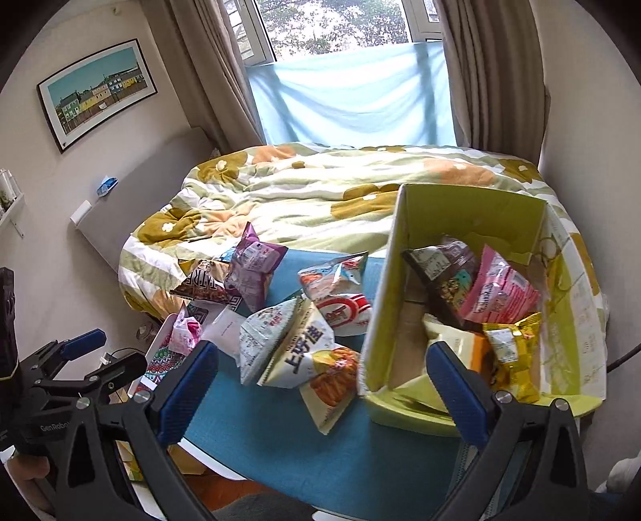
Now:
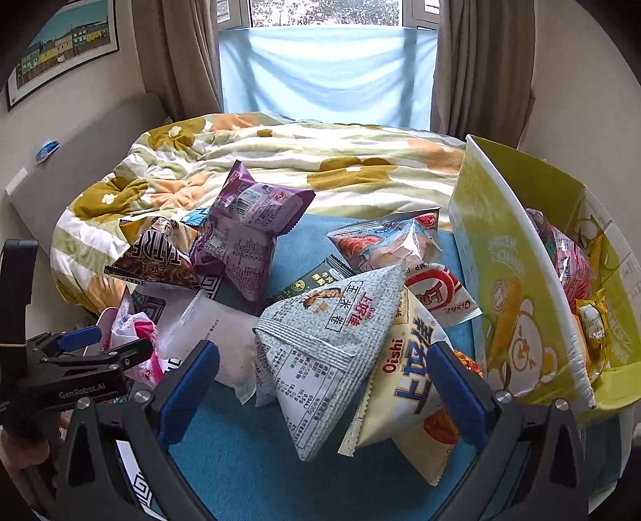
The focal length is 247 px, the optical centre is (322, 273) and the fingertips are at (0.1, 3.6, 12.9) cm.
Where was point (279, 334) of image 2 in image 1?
[245, 328]
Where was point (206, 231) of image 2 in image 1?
[230, 269]
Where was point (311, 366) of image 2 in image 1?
[252, 342]
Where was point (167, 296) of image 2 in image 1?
[209, 307]
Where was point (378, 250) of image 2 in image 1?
[313, 285]
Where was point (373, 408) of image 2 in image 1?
[275, 366]
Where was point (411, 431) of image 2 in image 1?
[304, 389]
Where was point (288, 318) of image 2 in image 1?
[251, 321]
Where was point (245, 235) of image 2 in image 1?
[247, 275]
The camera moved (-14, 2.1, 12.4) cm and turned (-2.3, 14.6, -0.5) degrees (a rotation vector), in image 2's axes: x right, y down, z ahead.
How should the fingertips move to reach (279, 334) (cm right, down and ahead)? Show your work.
Same point in image 1: (245, 328)
Lens distortion: small
Without the rotation = (245, 328) rotated by (2.3, -14.6, 0.5) degrees = (169, 323)
Parallax in x = 169 - 279 = -110 px
Pixels from centre = 169 - 322 = -153 px
Depth = (focal length * move right - pixels from centre * move ahead) / parallax = (247 * (-14) - (-153) * 12.4) / (-110) = (-3458 - (-1897.2)) / (-110) = -1560.8 / (-110) = 14.2 cm
Right of the camera ≈ -2.6 cm
Down from the camera ≈ 3.7 cm
From the fingertips = (right, down, depth) - fingertips = (-2.6, 3.7, 14.2) - (0.1, 3.6, 12.9) = (-2.7, 0.1, 1.3) cm
Would the fingertips close on that exact spot? maybe
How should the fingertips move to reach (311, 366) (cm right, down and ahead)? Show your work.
Same point in image 1: (252, 342)
Lens distortion: small
Without the rotation = (252, 342) rotated by (2.3, -14.6, 0.5) degrees = (178, 338)
Parallax in x = 178 - 311 = -133 px
Pixels from centre = 178 - 322 = -144 px
Depth = (focal length * move right - pixels from centre * move ahead) / parallax = (247 * (-14) - (-144) * 12.4) / (-133) = (-3458 - (-1785.6)) / (-133) = -1672.4 / (-133) = 12.6 cm
Right of the camera ≈ -0.6 cm
Down from the camera ≈ 5.0 cm
From the fingertips = (right, down, depth) - fingertips = (-0.6, 5.0, 12.6) - (0.1, 3.6, 12.9) = (-0.7, 1.4, -0.3) cm
Would the fingertips close on that exact spot? maybe
